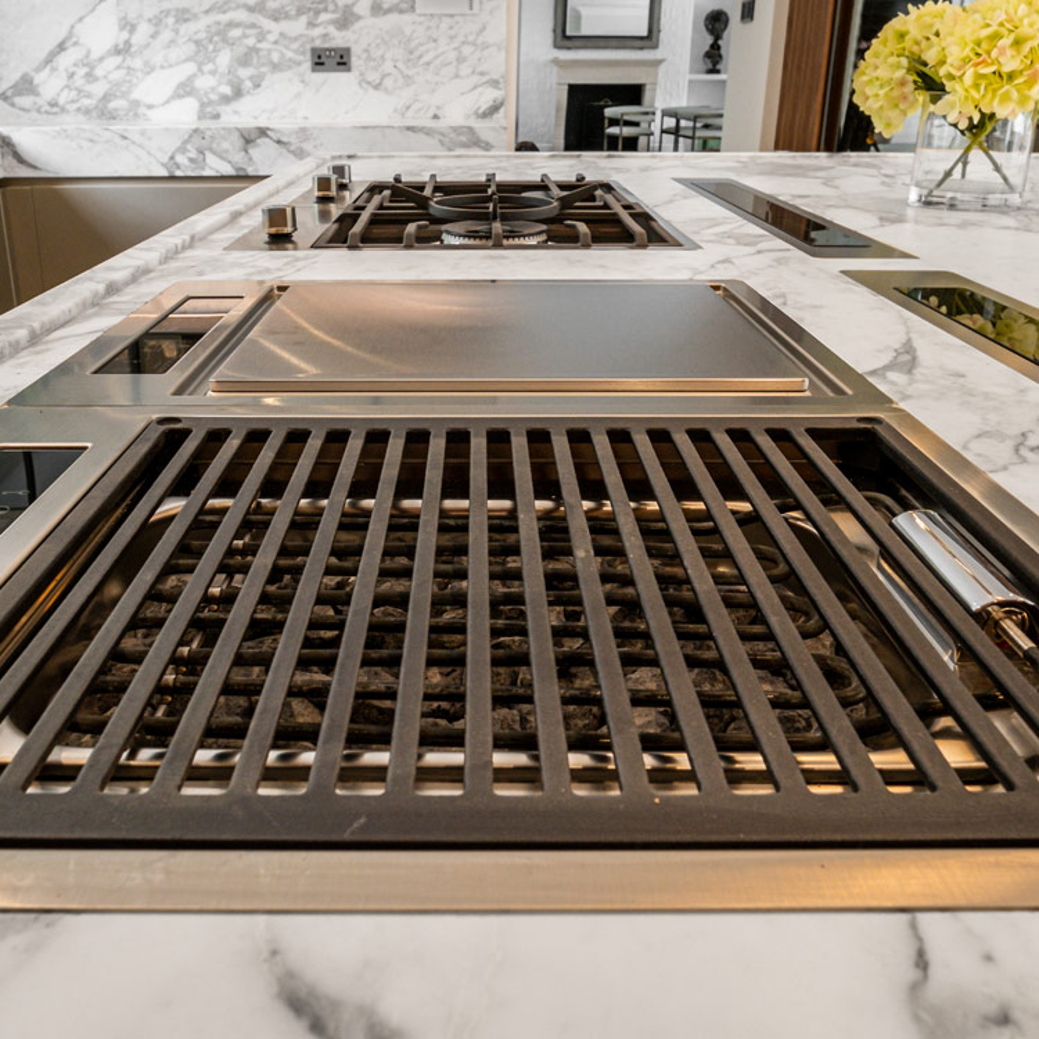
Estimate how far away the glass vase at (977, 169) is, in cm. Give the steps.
Endpoints: (913, 160), (1030, 160)
Real size ≈ 16.3 cm
Size in the image = 1030 - 913 = 117 px
Focal length ≈ 960 px
Depth = focal length · real size / size in the image = 960 · 16.3 / 117 = 133.7 cm
